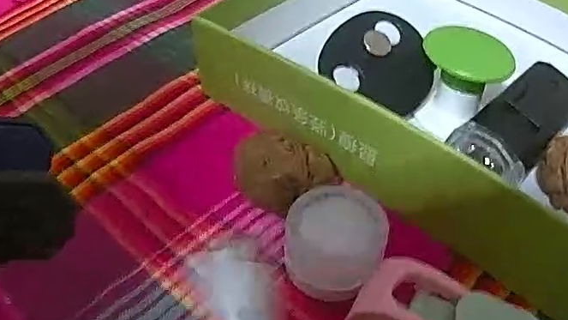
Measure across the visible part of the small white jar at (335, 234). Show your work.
Physical span ≈ 3.1 cm
Opposite edges: (317, 299), (349, 186)
Span in the image = √((349 - 317)² + (299 - 186)²) = 117 px
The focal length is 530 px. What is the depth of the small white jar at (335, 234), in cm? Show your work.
Distance from the camera = focal length × physical span / span in the image = 530 × 3.1 / 117 = 14.0 cm
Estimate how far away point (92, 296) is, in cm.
14.6
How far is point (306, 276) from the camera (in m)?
0.136
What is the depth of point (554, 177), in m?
0.147
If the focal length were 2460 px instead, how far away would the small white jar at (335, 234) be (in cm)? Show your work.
Distance from the camera = focal length × physical span / span in the image = 2460 × 3.1 / 117 = 65.2 cm
